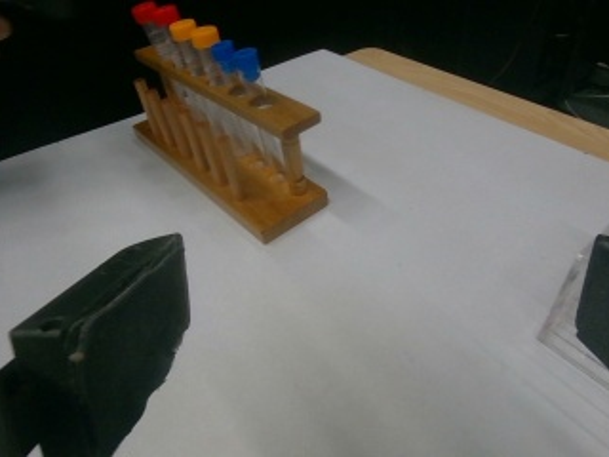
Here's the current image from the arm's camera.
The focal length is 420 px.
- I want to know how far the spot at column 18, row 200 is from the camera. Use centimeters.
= 40.3
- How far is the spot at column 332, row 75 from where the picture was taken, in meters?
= 0.550
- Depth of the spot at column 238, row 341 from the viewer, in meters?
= 0.263
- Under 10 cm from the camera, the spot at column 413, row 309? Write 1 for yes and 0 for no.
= 0
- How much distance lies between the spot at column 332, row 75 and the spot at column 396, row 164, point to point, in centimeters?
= 22.5
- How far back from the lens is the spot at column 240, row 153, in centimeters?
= 39.1
